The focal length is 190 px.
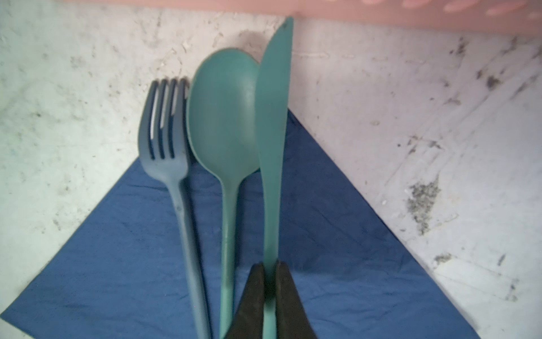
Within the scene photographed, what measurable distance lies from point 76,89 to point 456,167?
0.20 m

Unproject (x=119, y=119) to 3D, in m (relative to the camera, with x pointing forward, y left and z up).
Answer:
(0.101, 0.079, 0.022)

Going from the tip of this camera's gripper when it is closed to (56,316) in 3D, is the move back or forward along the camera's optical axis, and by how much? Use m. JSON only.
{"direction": "forward", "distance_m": 0.025}

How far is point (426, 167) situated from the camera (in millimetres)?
97

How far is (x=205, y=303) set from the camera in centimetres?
11.2

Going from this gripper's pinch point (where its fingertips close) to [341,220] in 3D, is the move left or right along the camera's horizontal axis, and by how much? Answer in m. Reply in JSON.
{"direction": "right", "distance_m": 0.041}

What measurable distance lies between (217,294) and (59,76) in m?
0.14

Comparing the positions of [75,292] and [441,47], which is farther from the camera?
[75,292]

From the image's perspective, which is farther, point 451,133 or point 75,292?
point 75,292

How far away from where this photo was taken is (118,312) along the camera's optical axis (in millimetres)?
117

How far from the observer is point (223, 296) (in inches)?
4.16

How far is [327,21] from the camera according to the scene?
3.48 inches

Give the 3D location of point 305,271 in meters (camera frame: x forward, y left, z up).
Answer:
(0.107, -0.021, -0.057)

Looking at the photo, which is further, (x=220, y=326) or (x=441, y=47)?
(x=220, y=326)

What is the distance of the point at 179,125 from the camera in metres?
0.09

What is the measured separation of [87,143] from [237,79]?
9.1cm

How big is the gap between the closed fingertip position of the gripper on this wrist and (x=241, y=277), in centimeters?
2.3

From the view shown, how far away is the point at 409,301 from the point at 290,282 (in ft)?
0.26

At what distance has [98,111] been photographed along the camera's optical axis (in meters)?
0.10

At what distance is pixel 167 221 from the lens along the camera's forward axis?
106mm

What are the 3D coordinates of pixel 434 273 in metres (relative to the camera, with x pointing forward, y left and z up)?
(0.106, -0.093, -0.057)

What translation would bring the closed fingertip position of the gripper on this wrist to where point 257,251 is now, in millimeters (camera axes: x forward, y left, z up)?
(12, 5, 5)

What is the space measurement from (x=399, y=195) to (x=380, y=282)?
0.05 meters

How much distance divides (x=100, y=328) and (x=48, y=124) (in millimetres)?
118

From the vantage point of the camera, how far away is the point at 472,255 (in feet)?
0.34
